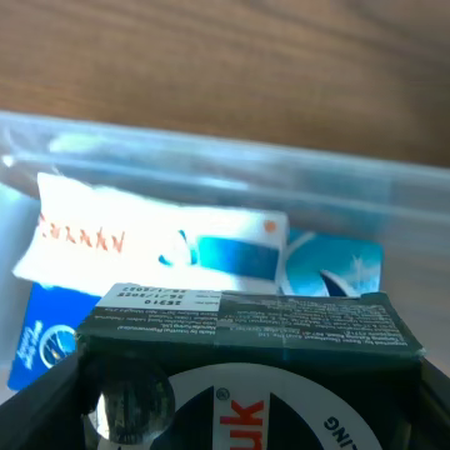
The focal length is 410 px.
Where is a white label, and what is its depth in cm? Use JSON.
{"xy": [129, 295], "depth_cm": 9.0}
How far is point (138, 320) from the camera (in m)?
0.079
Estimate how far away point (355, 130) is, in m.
0.243
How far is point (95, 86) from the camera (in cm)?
27.0
